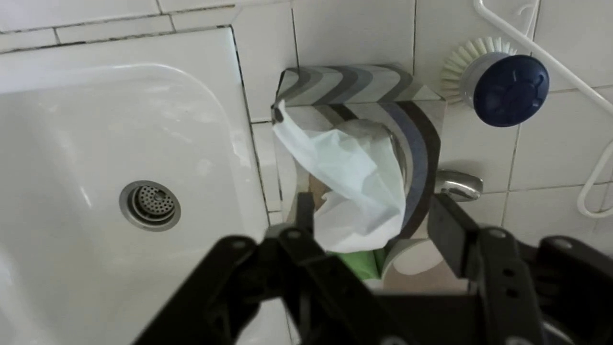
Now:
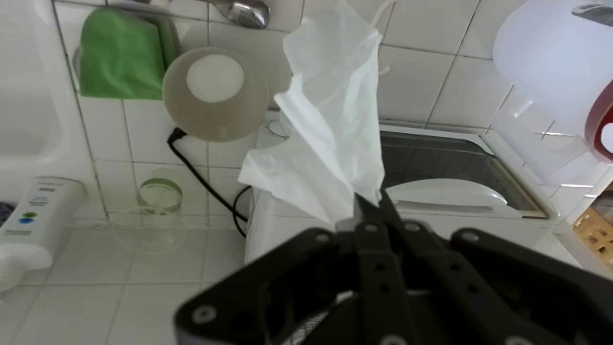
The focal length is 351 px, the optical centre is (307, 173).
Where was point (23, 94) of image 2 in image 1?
hidden
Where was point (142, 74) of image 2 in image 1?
[350, 264]
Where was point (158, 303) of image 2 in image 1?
out of view
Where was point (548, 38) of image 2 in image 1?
out of view
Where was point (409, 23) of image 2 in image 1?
out of view
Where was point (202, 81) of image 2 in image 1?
[407, 258]
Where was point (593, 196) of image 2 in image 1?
out of view
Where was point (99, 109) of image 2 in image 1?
hidden
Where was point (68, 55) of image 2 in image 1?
hidden
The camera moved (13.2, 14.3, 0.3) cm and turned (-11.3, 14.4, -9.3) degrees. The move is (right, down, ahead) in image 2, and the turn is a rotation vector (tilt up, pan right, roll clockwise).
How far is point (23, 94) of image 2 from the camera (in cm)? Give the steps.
Same point in image 1: hidden, so can't triangulate
Depth ≈ 45.3 cm
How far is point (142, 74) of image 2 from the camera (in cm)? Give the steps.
Same point in image 1: (350, 264)
Lens distortion: small
Corrected for the turn = (350, 264) rotated by (11.3, -14.4, 9.3) degrees = (252, 192)
Disparity in y = 192 - 74 = 118 px
Pixels from centre = 192 - 173 = 19 px
Depth = (focal length × move down - pixels from centre × move ahead) / disparity = (351 × 14.3 - 19 × 0.3) / 118 = (5019.3 - 5.7) / 118 = 5013.6 / 118 = 42.5 cm
